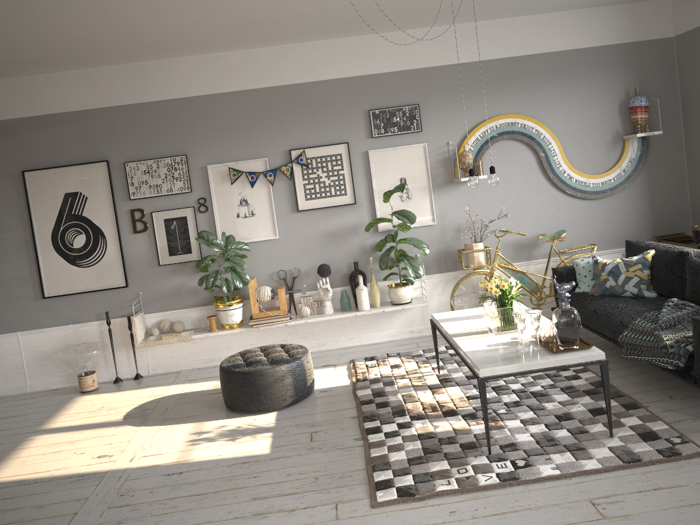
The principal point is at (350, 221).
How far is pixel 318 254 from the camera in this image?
19.5ft

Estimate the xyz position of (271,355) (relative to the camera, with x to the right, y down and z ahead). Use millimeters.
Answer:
(-614, 1056, 4743)

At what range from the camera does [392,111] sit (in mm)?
5886

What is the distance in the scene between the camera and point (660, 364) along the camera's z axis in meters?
3.72

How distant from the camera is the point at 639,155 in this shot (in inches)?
237

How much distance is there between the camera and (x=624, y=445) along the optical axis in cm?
328

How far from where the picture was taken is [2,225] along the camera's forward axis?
5.78 m

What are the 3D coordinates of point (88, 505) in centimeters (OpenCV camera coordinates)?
(-148, 161, 342)

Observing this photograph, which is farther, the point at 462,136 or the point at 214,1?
the point at 462,136

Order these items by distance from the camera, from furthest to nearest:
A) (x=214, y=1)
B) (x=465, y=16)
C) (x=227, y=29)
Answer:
(x=465, y=16) → (x=227, y=29) → (x=214, y=1)

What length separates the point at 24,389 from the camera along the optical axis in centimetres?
587

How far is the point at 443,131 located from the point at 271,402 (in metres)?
3.06

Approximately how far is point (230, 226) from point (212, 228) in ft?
0.58

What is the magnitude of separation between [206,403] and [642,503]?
3.27 m

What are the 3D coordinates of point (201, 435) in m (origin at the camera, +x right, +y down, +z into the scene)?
(-1.04, 1.50, 4.23)

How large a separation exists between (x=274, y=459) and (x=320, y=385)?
1273 millimetres

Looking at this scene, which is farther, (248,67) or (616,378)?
(248,67)

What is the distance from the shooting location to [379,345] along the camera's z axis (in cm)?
589

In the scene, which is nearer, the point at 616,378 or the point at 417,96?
the point at 616,378

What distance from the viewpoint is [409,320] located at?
19.8ft

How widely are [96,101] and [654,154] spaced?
5494 millimetres

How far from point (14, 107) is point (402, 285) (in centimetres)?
407

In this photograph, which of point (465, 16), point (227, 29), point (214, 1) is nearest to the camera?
point (214, 1)
